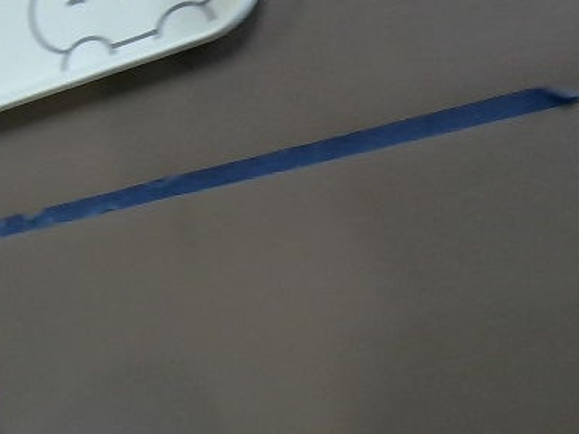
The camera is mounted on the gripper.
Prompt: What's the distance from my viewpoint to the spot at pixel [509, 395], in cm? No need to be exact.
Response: Depth: 30cm.

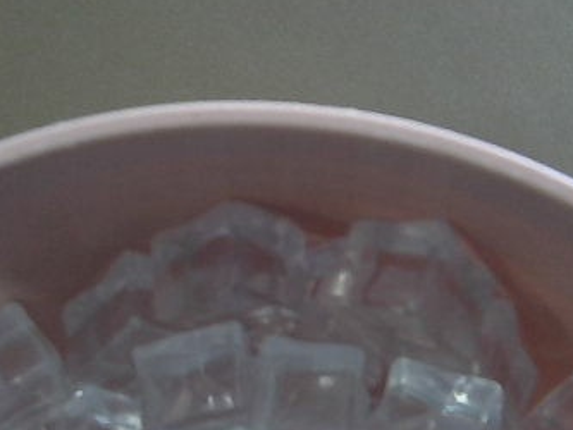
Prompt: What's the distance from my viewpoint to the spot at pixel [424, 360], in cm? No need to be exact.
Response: Depth: 15cm.

